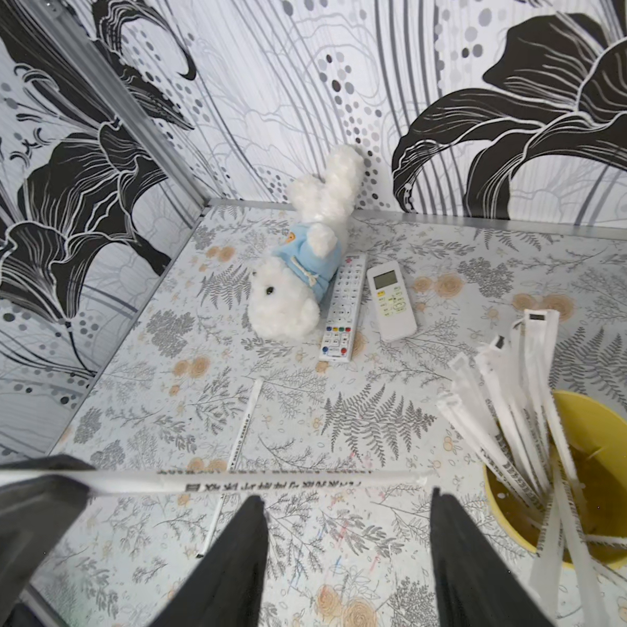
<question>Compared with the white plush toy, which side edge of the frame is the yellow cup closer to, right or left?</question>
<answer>Right.</answer>
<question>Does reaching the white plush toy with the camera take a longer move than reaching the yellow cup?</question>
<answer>Yes.</answer>
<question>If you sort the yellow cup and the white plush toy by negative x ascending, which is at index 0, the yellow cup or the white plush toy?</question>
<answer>The yellow cup.</answer>
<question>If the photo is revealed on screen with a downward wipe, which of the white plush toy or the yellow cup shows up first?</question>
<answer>The white plush toy.</answer>
